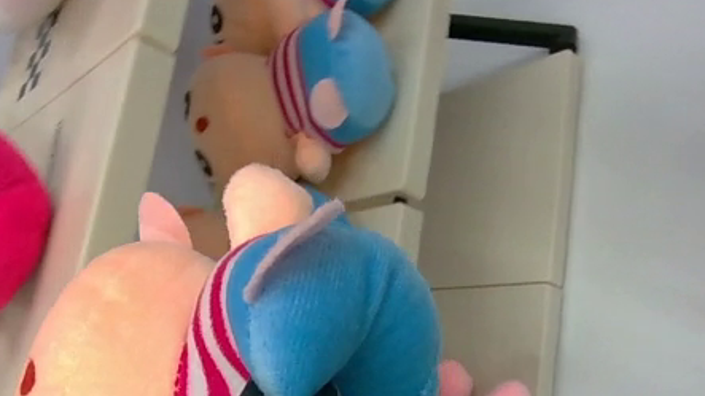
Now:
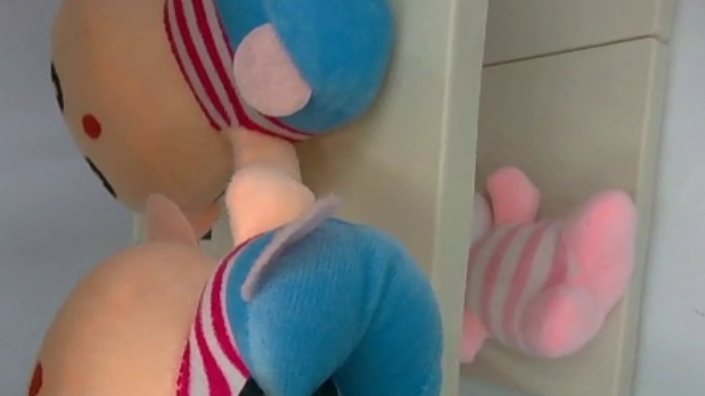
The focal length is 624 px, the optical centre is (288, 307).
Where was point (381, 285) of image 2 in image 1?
moved
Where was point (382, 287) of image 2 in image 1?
moved
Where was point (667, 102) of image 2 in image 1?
[561, 327]
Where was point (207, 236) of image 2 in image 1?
hidden
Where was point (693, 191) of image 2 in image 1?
[577, 390]
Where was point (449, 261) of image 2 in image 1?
out of view
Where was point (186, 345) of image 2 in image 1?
moved
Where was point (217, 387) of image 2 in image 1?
moved
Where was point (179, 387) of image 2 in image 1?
moved
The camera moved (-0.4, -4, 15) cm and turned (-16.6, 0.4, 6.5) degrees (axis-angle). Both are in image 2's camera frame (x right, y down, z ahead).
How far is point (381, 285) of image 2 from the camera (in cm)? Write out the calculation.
In image 1: it moved, so can't triangulate
Depth: about 13.5 cm
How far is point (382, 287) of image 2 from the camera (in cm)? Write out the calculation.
In image 1: it moved, so can't triangulate
Depth: about 13.6 cm
